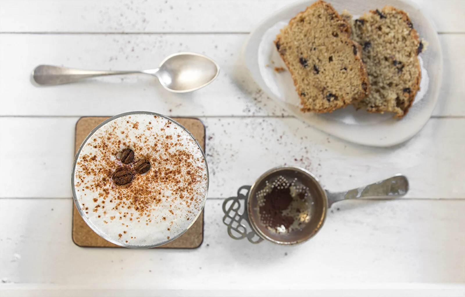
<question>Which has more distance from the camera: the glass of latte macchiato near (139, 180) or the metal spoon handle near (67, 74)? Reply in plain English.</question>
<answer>The more distant is the metal spoon handle.</answer>
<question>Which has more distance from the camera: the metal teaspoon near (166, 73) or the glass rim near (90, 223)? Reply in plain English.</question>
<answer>The more distant is the metal teaspoon.</answer>
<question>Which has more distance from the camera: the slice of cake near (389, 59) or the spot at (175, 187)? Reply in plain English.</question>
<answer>The more distant is the slice of cake near (389, 59).</answer>
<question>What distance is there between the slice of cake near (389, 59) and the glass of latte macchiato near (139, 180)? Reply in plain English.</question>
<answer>I'd say 7.9 in.</answer>
